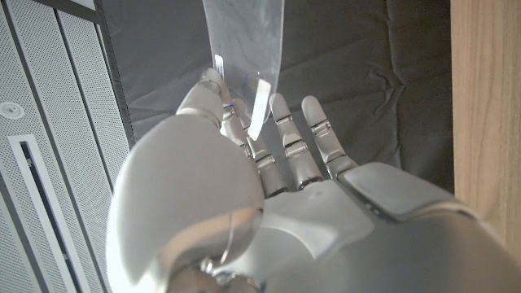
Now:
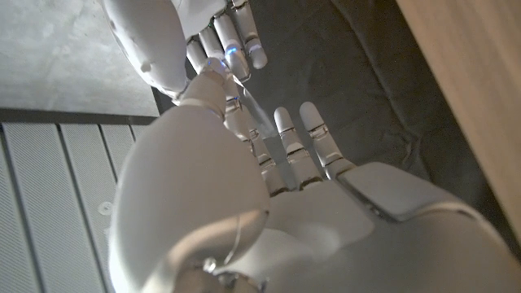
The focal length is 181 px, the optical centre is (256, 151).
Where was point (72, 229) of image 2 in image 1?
out of view
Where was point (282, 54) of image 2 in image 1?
out of view
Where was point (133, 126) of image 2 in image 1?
[59, 12]
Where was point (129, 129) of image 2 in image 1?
[53, 14]
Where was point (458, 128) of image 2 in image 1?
[445, 81]
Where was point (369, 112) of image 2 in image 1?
[361, 40]
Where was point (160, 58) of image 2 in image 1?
out of view
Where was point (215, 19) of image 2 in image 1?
out of view
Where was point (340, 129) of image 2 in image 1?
[324, 55]
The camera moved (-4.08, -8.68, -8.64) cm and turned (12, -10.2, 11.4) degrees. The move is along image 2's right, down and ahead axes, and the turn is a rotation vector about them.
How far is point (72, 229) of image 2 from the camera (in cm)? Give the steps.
In image 1: out of view, so can't triangulate
Depth ≈ 93.0 cm
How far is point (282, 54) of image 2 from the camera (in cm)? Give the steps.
In image 1: out of view, so can't triangulate
Depth ≈ 53.7 cm
